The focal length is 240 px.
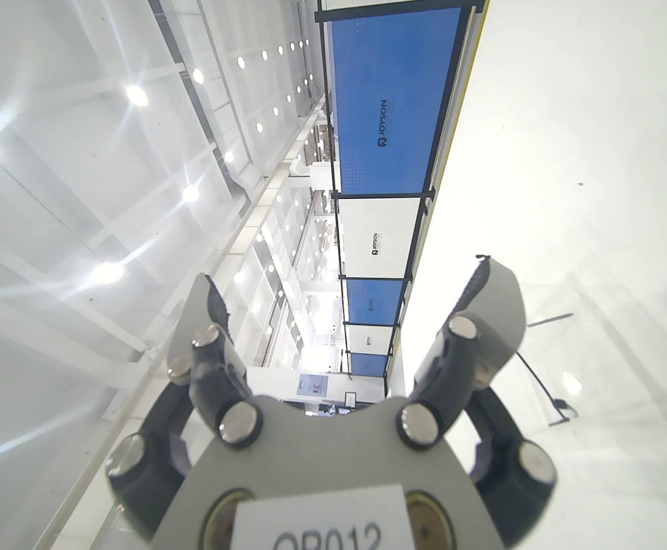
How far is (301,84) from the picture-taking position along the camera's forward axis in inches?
221.70

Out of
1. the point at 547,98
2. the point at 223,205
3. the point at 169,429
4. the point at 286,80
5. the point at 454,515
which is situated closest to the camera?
the point at 454,515

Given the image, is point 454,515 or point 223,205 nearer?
point 454,515

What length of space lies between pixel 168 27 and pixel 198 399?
474.4cm

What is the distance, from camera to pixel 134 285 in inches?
101.37

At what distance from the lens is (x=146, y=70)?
270.5cm

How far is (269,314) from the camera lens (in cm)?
440.2

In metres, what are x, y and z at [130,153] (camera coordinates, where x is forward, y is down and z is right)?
(2.518, -1.124, -2.383)

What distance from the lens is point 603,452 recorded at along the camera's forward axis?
145 mm

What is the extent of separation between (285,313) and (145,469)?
5.020m

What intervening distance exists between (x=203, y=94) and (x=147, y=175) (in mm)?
1584

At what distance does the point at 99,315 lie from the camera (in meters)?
2.265

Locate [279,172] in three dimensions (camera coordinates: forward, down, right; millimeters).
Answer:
(4423, -1632, -1348)

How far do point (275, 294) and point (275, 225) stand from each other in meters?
1.336

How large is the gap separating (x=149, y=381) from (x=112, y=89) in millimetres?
3135

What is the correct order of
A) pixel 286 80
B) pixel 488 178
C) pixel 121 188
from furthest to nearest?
pixel 286 80 → pixel 121 188 → pixel 488 178

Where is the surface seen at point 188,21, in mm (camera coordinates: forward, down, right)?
(3145, -3208, -2187)

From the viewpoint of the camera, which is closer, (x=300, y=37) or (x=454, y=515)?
(x=454, y=515)

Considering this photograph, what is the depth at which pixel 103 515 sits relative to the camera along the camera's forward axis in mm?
1956

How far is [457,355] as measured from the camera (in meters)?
0.071

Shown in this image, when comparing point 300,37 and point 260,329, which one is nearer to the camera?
point 260,329

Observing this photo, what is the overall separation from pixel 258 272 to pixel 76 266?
204.2cm

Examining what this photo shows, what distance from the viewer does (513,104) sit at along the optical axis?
245 millimetres
